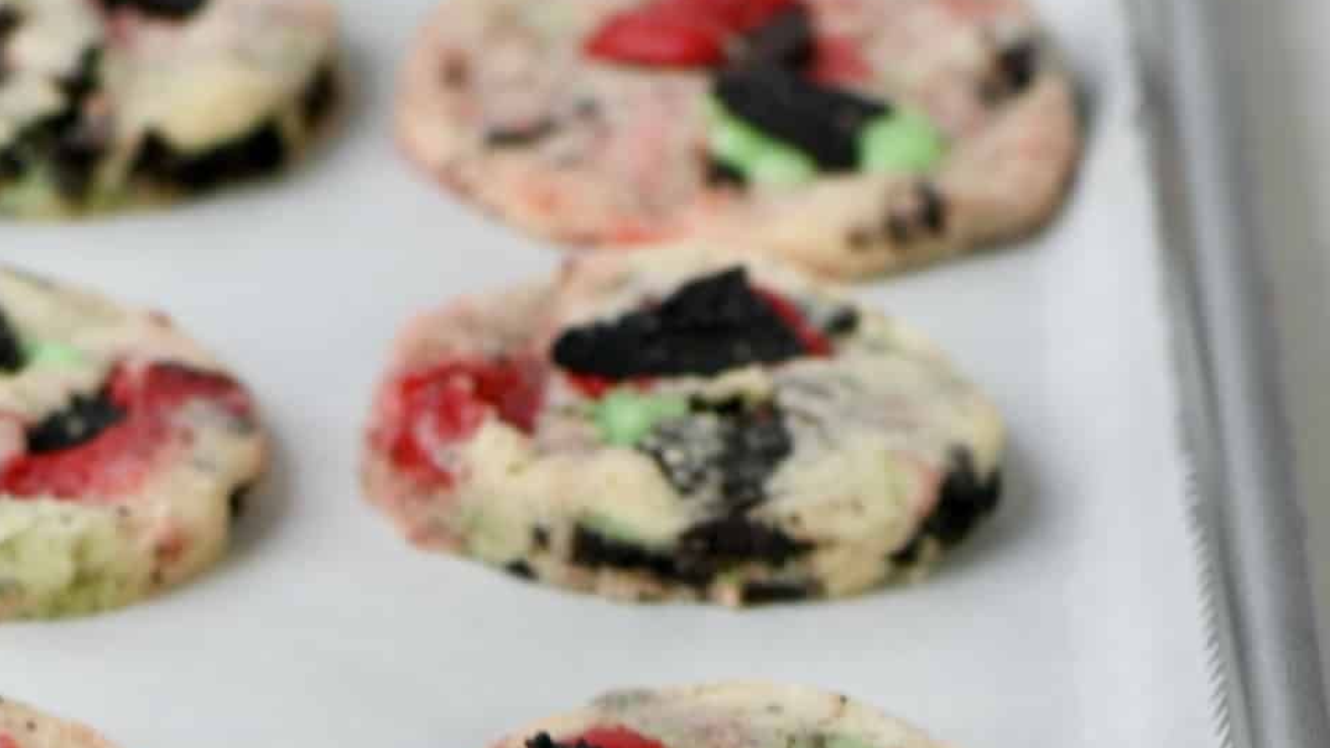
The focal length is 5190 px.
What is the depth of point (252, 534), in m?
0.550
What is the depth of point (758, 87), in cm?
60.3
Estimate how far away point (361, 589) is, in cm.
54.2
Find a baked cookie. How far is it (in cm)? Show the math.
Position in the image: (745, 99)
Edge pixels: (404, 71), (1073, 119)
Size in pixels = sqrt((1073 - 404)^2 + (119 - 71)^2) = 671 px
Real size ≈ 7.8 cm
Depth = focal length * real size / size in pixels = 5190 * 7.8 / 671 = 60.3 cm
